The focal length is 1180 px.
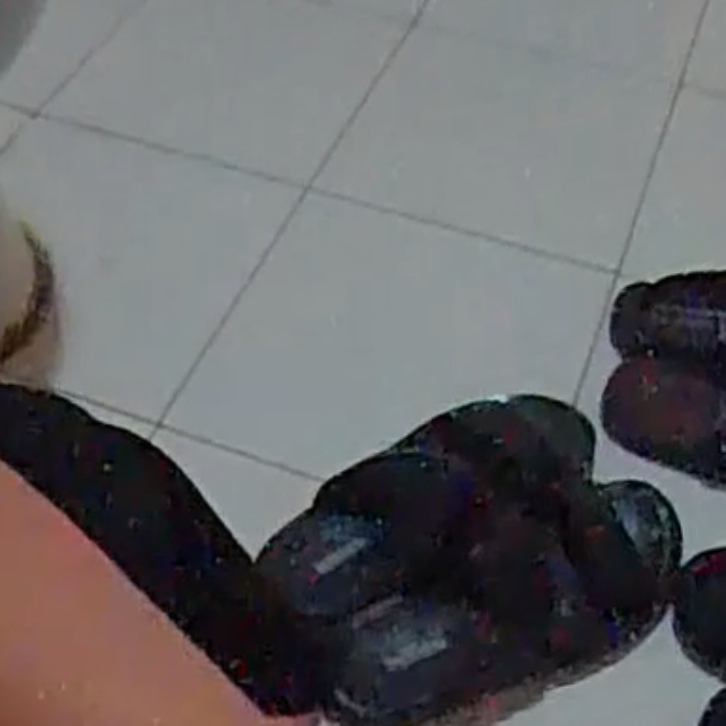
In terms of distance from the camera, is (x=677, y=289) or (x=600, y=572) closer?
(x=600, y=572)

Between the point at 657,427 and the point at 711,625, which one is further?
the point at 657,427

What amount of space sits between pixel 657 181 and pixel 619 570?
1.541 ft

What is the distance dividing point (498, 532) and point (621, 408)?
0.569 ft

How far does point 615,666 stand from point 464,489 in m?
0.16

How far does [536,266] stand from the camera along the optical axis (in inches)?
41.77

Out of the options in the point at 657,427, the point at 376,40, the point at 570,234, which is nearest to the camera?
the point at 376,40

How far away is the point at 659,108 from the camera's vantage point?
1.08 metres

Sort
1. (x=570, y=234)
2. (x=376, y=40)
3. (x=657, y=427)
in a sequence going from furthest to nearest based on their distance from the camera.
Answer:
(x=570, y=234)
(x=657, y=427)
(x=376, y=40)

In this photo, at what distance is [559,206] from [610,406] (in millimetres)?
194

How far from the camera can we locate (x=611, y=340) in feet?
3.25

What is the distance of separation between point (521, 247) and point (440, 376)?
0.14 metres

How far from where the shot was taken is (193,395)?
1133mm

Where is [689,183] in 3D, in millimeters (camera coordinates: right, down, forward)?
(339, -186, 1211)

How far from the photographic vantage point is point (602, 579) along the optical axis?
85.7cm

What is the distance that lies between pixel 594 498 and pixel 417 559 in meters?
0.14

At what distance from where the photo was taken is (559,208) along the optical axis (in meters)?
1.05

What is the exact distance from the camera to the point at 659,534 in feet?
2.81

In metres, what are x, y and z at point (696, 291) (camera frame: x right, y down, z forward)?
(0.279, -0.060, 0.984)

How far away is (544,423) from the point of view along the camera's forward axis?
35.38 inches

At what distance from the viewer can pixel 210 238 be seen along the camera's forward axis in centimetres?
91.0

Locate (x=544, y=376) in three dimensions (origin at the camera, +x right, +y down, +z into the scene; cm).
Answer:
(15.2, 1.0, 99.3)

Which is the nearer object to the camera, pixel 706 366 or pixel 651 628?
pixel 651 628
